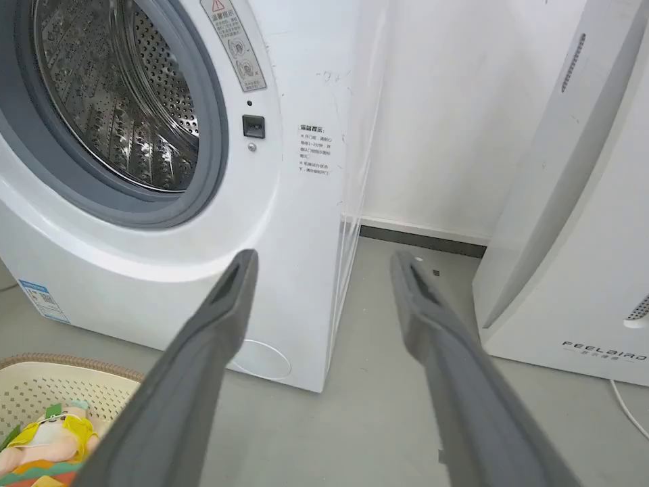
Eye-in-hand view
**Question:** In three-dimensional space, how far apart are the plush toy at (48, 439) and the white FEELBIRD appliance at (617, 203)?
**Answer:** 83.3 cm

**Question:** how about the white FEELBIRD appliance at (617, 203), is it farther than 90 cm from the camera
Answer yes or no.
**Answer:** no

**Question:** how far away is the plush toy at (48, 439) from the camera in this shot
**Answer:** 44.4 cm

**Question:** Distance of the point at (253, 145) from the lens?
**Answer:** 34.4 cm

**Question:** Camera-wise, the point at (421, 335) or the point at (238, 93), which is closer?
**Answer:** the point at (421, 335)

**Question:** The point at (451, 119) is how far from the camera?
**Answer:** 73.6 cm

